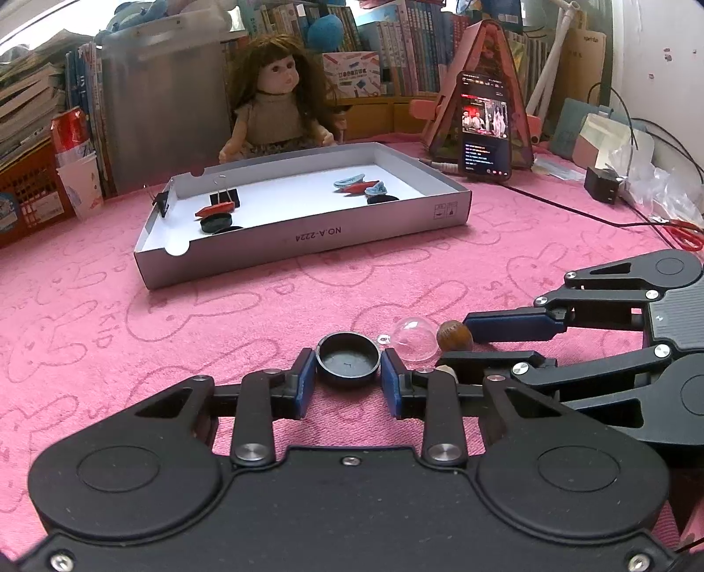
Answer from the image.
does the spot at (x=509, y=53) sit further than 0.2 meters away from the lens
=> yes
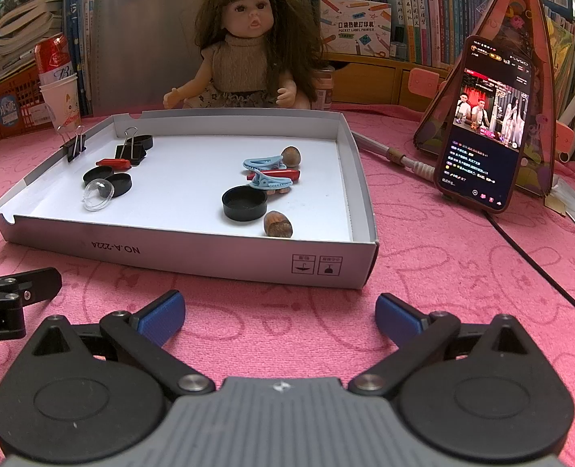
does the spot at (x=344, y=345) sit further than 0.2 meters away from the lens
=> no
